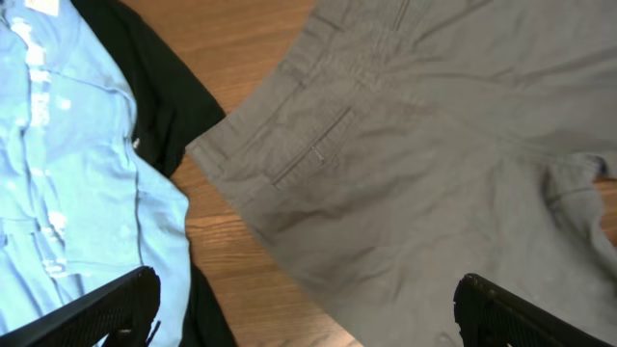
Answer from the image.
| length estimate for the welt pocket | 12.0 cm. |
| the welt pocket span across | 3.4 cm. |
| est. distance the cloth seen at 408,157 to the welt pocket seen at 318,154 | 10.7 cm. |
